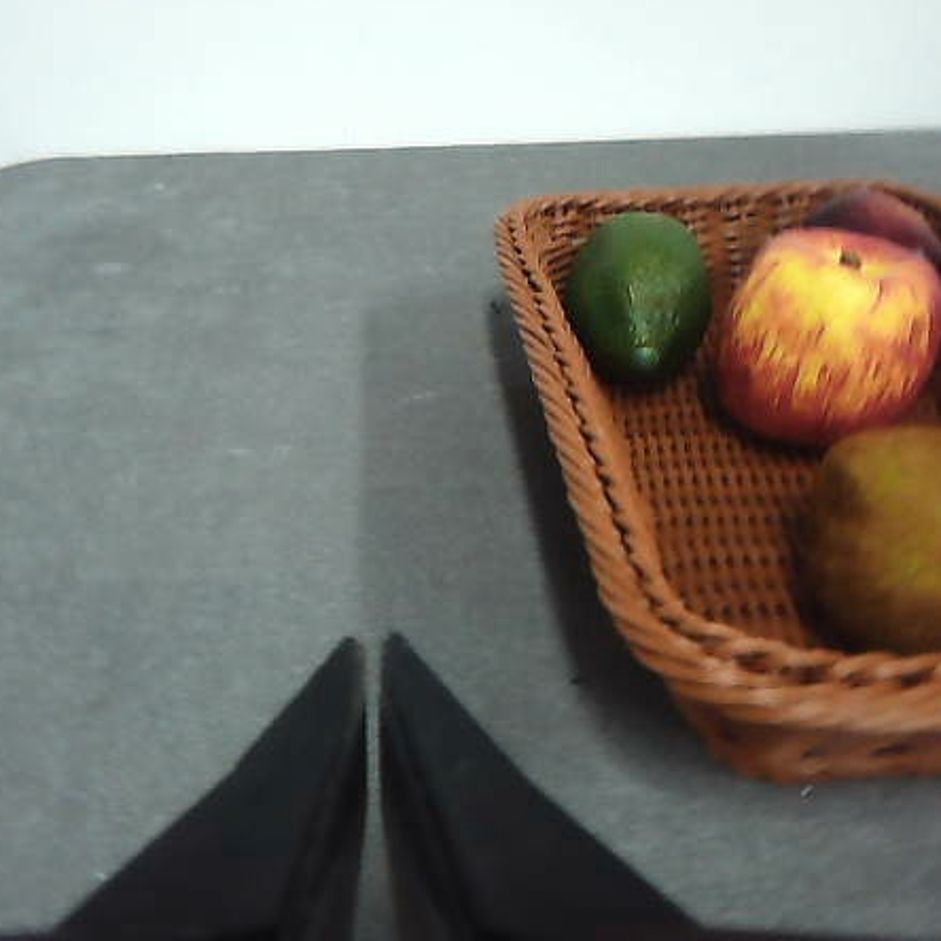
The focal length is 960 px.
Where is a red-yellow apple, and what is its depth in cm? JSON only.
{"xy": [829, 333], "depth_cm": 30.7}
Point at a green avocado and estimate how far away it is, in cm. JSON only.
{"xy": [638, 295], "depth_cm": 35.7}
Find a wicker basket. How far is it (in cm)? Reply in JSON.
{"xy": [645, 562], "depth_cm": 22.4}
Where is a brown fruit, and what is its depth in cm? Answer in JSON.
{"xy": [920, 539], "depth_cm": 24.0}
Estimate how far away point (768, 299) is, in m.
0.318
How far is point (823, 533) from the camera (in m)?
0.263
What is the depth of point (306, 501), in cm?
34.4
